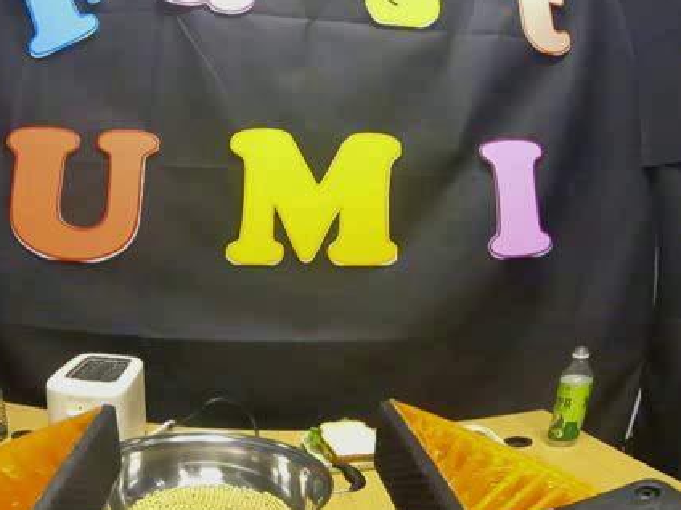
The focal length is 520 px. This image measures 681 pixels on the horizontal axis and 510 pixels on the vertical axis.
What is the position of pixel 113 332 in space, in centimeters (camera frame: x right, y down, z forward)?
(-44.8, 19.0, 95.1)

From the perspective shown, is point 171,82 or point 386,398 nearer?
point 171,82

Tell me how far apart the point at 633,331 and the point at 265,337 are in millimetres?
972

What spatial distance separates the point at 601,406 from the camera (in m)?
1.217

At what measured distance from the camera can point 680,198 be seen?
1115 mm

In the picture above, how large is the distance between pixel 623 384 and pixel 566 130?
2.584 feet

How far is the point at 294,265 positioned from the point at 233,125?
353 mm

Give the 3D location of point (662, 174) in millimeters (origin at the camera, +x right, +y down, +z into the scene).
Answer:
(879, -208, 1177)

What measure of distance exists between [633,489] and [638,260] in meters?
1.364

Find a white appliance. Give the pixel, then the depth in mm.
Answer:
[95,390], 648 mm

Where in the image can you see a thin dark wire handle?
[212,406]

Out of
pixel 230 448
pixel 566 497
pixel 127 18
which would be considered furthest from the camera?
pixel 127 18

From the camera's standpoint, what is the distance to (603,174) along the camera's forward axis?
4.012 ft

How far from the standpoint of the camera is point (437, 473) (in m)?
0.115

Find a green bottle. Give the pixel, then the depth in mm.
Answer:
[570,400], 839 mm

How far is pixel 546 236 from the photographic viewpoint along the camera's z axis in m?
1.201

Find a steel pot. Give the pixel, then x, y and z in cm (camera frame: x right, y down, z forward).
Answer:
(219, 489), at (-13.9, 34.5, 58.0)

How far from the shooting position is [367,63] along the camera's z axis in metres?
1.083

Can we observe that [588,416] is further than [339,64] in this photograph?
Yes

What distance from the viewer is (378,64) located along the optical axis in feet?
3.574

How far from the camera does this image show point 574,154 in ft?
3.996
